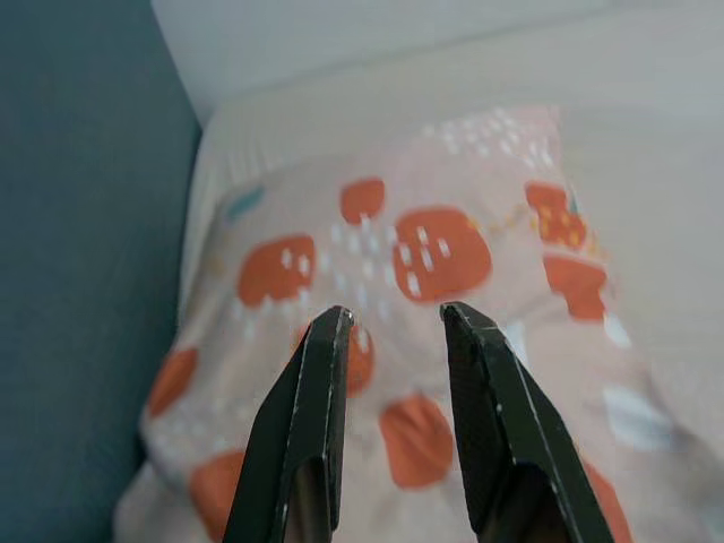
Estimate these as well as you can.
- Verify: the spot at pixel column 565, row 394 has smaller depth from the camera than the spot at pixel column 258, row 255.
- yes
- I want to know how far the spot at pixel column 506, row 216 is from the camera. Give it in m. Tell me briefly.
- Roughly 0.352 m.
- Would you say the spot at pixel column 205, row 130 or the spot at pixel column 299, row 465 is farther from the camera? Tell me briefly.
- The spot at pixel column 205, row 130, by depth.
- The spot at pixel column 534, row 485 — depth? Give it in m. Tell me briefly.
- Looks like 0.067 m.
- What's the range from the camera to the spot at pixel column 287, row 484? Give it in m. Answer in a sentence.
- The camera is 0.064 m from the spot at pixel column 287, row 484.
